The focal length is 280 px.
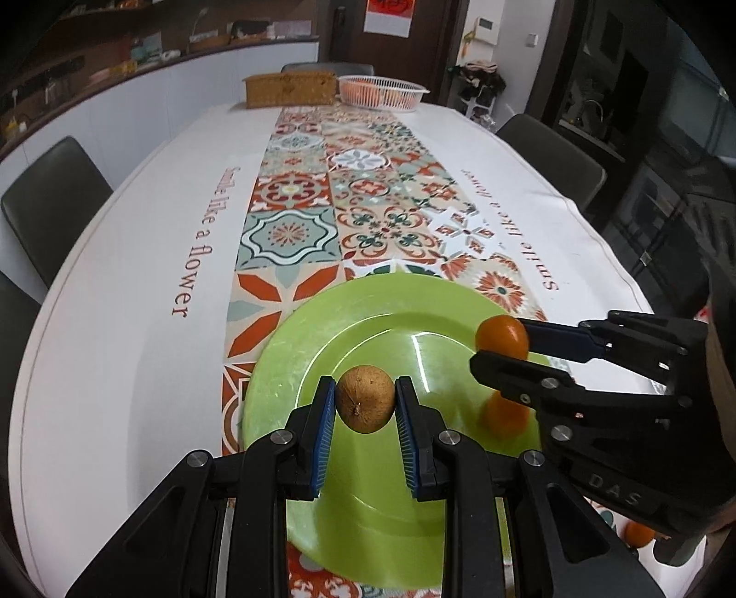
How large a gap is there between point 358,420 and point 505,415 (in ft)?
0.33

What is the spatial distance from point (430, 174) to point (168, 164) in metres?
0.46

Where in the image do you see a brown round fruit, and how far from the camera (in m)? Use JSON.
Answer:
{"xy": [364, 398], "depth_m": 0.106}

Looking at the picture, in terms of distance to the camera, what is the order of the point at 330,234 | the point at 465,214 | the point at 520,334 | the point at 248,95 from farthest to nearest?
1. the point at 248,95
2. the point at 465,214
3. the point at 330,234
4. the point at 520,334

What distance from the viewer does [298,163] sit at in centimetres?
36.7

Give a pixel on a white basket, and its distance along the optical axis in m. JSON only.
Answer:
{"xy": [381, 91], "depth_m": 0.587}

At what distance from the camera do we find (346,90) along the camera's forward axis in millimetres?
608

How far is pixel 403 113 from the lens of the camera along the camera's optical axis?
625 millimetres

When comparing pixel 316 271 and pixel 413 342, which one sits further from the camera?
pixel 316 271

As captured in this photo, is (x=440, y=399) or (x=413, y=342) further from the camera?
(x=413, y=342)

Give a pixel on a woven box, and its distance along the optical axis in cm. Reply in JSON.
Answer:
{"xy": [289, 90], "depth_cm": 56.4}

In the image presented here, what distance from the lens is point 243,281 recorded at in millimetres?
226

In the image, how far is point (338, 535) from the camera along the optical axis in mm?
114

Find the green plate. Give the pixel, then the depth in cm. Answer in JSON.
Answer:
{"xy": [323, 340], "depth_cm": 18.3}

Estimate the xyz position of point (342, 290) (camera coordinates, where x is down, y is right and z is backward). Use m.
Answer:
(-0.015, -0.016, -0.202)

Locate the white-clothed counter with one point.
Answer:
(116, 285)

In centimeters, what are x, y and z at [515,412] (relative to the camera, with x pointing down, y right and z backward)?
(6.1, 9.2, -14.7)

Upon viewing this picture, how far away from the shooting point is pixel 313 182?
1.093 feet

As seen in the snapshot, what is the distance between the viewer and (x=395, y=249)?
0.27m

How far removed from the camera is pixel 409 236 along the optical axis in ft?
0.93

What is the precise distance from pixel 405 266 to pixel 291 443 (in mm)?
207

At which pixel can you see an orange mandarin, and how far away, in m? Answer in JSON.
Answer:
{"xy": [501, 338], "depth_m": 0.133}

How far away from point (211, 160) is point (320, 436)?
0.48 metres
